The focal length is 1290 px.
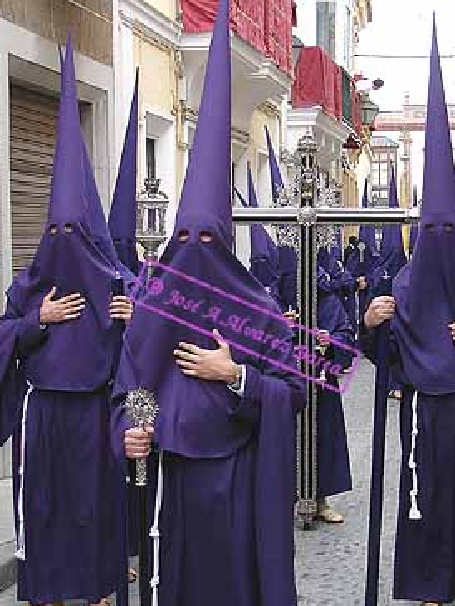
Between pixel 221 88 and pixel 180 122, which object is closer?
pixel 221 88

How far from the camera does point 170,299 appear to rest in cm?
412

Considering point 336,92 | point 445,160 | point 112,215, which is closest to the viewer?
point 445,160

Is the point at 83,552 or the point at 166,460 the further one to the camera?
the point at 83,552

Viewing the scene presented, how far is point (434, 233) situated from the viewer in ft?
18.3

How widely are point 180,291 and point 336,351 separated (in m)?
4.20

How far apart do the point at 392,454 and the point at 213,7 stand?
682 centimetres

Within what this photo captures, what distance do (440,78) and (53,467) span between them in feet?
8.15

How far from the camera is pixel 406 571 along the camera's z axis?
19.1 ft

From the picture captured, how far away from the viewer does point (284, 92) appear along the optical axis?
19440mm

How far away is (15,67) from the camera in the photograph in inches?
384

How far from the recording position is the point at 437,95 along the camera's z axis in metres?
5.59

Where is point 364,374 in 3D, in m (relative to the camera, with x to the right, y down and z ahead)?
(1.90, 0.99, 17.91)

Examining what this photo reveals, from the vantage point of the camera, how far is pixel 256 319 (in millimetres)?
4203

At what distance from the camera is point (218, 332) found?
4.16 meters

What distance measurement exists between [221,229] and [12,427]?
2369 millimetres

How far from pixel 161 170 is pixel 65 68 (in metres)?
8.84

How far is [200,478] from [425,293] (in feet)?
6.09

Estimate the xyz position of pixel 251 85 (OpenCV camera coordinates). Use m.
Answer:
(0.33, -2.95, 17.76)

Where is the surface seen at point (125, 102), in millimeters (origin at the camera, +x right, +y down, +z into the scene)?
(-1006, -1976, 12865)

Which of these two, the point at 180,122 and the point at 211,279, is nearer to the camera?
the point at 211,279

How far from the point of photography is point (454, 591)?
19.1 ft

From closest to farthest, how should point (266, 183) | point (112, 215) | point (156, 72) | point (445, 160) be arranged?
point (445, 160), point (112, 215), point (156, 72), point (266, 183)
